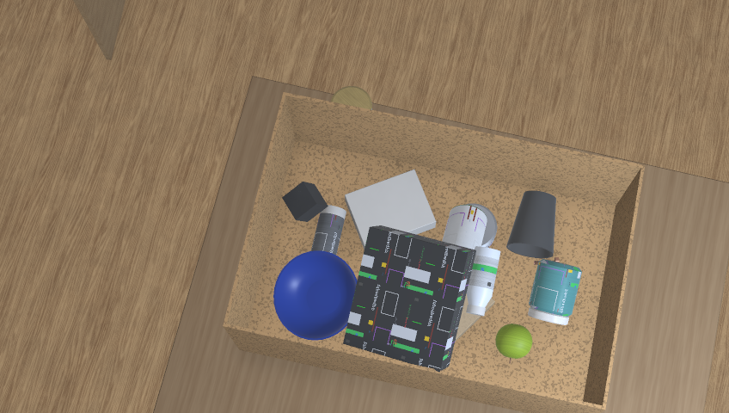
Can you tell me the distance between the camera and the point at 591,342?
2.009 meters

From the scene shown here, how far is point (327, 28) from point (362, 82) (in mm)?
187

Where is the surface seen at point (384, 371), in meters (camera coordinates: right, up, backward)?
(0.033, -0.267, -1.882)

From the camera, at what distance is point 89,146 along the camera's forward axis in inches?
123.27

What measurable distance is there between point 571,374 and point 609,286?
0.169 meters

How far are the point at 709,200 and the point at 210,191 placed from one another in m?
1.440

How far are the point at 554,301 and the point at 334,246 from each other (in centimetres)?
38.8

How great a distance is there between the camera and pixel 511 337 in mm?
1952

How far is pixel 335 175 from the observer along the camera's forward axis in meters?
2.103

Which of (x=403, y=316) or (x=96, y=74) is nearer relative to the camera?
(x=403, y=316)

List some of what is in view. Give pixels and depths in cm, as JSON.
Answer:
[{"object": "cup", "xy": [534, 225], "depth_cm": 199.0}, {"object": "bowl", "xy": [315, 295], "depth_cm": 200.0}]

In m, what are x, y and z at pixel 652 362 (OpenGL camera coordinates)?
(0.496, -0.269, -2.001)

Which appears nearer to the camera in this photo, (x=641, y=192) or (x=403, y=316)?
(x=403, y=316)

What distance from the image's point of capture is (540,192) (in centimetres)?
201.5

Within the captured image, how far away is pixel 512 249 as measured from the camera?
2.043 m

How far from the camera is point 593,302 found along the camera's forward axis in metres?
2.029

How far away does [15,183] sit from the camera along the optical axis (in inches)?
122.22
